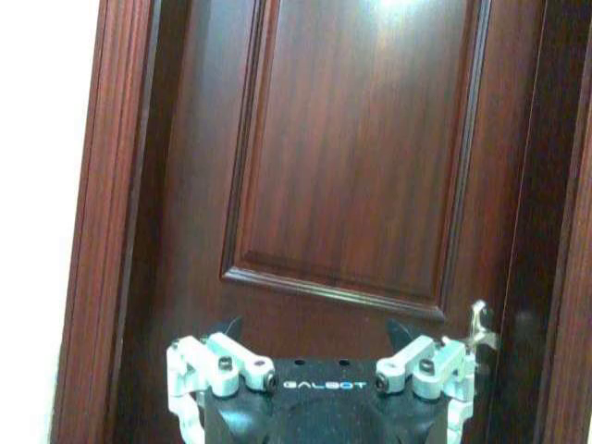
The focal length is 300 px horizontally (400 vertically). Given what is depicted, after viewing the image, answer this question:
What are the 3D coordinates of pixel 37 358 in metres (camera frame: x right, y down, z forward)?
(-0.377, 0.143, 0.422)

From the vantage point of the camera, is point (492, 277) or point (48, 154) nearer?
point (48, 154)

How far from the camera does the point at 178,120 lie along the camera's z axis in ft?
1.74

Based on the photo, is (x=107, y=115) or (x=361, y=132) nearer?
(x=107, y=115)

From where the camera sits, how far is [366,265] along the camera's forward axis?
1.886 ft

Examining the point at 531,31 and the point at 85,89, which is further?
the point at 531,31

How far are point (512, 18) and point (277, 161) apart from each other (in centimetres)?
51.9

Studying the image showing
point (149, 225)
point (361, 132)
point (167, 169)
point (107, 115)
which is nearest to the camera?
point (107, 115)

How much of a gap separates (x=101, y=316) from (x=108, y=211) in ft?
0.38

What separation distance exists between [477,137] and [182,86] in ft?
1.87

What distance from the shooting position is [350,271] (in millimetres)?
572

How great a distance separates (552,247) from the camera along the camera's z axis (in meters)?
0.52

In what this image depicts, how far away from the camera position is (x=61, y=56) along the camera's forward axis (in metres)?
0.43

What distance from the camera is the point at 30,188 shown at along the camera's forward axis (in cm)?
43.0

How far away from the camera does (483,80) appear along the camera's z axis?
0.59 metres

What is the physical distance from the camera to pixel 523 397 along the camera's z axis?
53.3cm

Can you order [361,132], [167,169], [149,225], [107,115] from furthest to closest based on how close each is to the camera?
[361,132] > [167,169] > [149,225] > [107,115]

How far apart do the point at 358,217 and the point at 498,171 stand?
0.970 feet

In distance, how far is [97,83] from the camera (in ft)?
1.37

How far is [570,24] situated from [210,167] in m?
0.68

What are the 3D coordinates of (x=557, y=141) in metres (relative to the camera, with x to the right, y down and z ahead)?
(0.463, -0.114, 0.535)

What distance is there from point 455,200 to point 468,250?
0.08 meters

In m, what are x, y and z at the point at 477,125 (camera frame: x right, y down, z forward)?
(0.352, -0.149, 0.590)
